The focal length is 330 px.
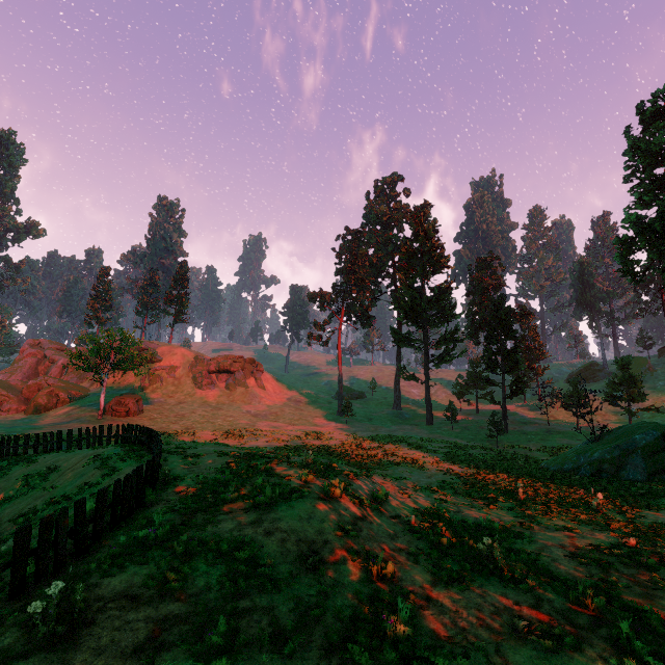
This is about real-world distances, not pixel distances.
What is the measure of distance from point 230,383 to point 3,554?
4521cm

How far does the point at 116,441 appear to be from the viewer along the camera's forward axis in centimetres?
1992

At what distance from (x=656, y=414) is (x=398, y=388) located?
110ft

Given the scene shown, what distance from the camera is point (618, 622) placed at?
254 inches

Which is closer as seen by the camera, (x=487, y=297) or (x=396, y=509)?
(x=396, y=509)

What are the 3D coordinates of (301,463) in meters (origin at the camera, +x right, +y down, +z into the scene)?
(-1.31, 5.61, 14.18)

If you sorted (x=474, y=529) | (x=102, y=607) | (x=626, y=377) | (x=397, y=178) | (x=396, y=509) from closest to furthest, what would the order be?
1. (x=102, y=607)
2. (x=474, y=529)
3. (x=396, y=509)
4. (x=626, y=377)
5. (x=397, y=178)

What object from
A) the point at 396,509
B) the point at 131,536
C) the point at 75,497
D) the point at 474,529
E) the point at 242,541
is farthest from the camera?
the point at 75,497

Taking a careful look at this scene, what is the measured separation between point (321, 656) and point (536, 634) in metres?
4.01

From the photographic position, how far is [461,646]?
5688 mm

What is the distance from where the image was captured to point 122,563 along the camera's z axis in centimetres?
680

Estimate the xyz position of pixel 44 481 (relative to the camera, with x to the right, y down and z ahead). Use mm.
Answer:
(-13726, 7098, 15828)

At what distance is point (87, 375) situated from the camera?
53.9m

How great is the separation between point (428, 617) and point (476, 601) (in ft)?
4.36

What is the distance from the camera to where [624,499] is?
14.8 m

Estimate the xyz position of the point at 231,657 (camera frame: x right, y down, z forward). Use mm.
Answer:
(-1506, 4826, 4941)

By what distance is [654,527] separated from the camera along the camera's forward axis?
37.0 feet

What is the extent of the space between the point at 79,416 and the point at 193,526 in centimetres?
3919

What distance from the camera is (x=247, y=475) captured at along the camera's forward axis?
492 inches

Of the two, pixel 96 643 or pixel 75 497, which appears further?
pixel 75 497

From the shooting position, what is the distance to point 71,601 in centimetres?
519

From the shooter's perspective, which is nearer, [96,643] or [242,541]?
[96,643]

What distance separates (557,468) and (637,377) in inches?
955
